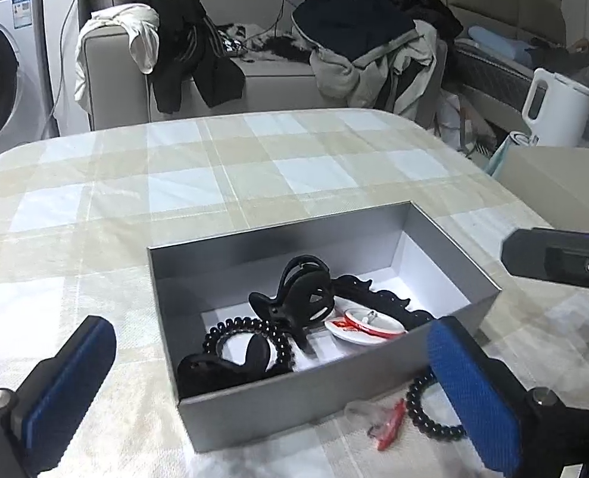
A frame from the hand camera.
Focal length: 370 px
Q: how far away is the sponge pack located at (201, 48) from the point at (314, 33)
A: There isn't a sponge pack in this view.
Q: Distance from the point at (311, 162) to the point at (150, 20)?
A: About 0.838m.
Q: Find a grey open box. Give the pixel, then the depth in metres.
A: (235, 412), 0.145m
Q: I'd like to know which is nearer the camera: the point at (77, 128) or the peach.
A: I don't see a peach.
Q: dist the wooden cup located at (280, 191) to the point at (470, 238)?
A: This photo doesn't show any wooden cup.
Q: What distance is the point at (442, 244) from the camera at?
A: Depth: 0.231m.
